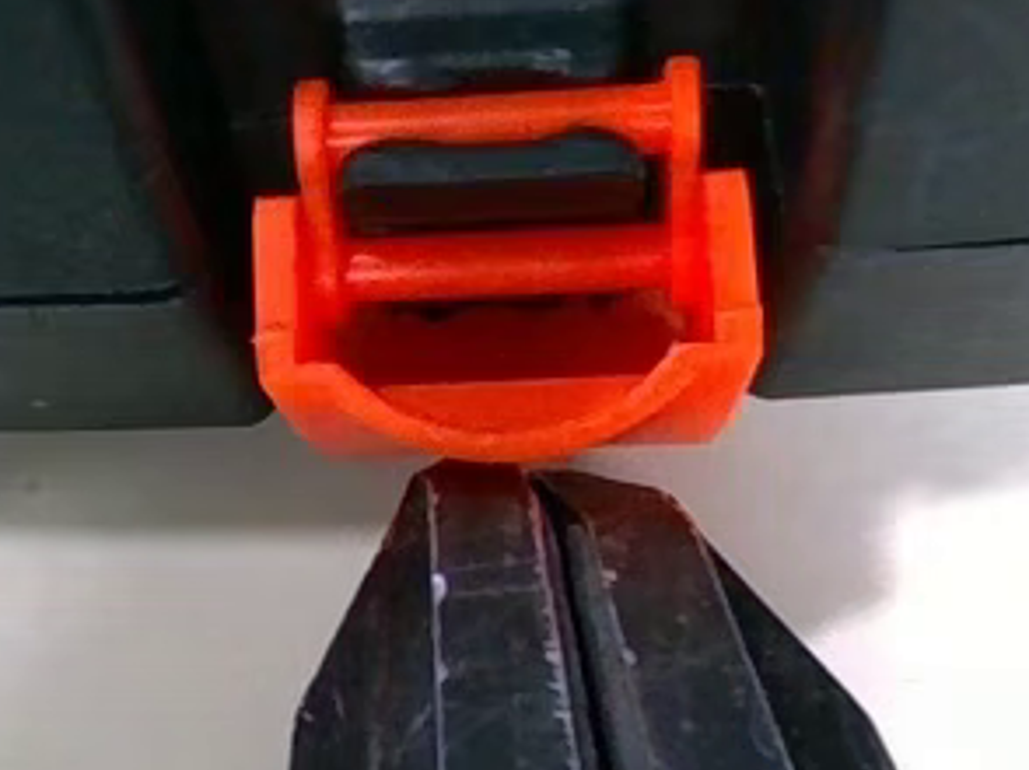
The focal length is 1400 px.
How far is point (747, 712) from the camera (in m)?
0.07
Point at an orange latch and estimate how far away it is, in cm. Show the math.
Location: (530, 379)
Endpoints: (256, 281), (752, 252)
Span in pixels = sqrt((752 - 256)^2 + (281 - 252)^2) = 497 px
Real span ≈ 2.4 cm
Depth = focal length * real span / span in pixels = 1400 * 2.4 / 497 = 6.8 cm
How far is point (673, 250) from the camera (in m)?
0.07
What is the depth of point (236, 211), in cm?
7.6
